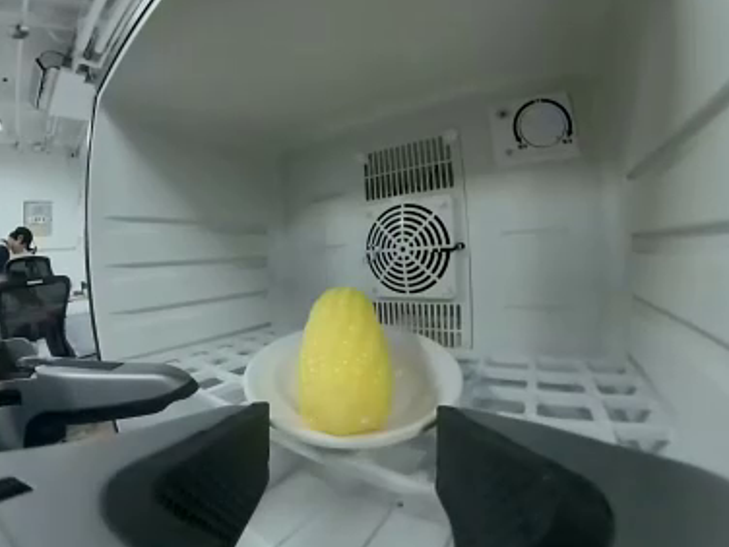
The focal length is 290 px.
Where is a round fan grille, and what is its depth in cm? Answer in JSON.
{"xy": [410, 247], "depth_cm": 25.5}
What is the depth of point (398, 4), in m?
0.13
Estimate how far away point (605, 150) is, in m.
0.16
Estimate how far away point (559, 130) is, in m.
0.18
